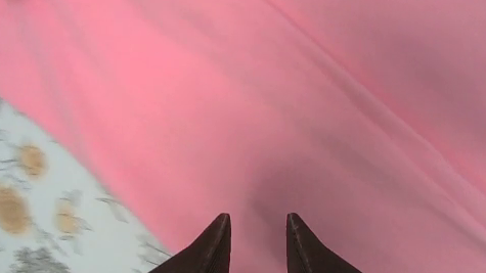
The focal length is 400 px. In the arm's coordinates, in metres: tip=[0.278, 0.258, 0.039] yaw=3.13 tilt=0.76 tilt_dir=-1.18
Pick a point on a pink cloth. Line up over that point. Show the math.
Pink cloth: pixel (378, 79)
Where the gripper would land: (277, 206)
Gap right in the picture ~ 0.038 m
Gap up in the picture ~ 0.052 m
Picture right, in the arm's axes = (cos(yaw), sin(yaw)) = (cos(3.13), sin(3.13)) = (-1.000, 0.012)
Picture up, in the arm's axes = (-sin(yaw), cos(yaw)) = (-0.012, -1.000)
Move = gap right * picture right + gap up * picture up = 0.038 * (-1.000, 0.012) + 0.052 * (-0.012, -1.000) = (-0.039, -0.052) m
Target = tip + move = (0.278, 0.258) + (-0.039, -0.052) = (0.239, 0.206) m
Length of the move = sqrt((-0.039)**2 + (-0.052)**2) = 0.065 m
Lined up already (within 0.02 m)? 0.065 >= 0.02, so no
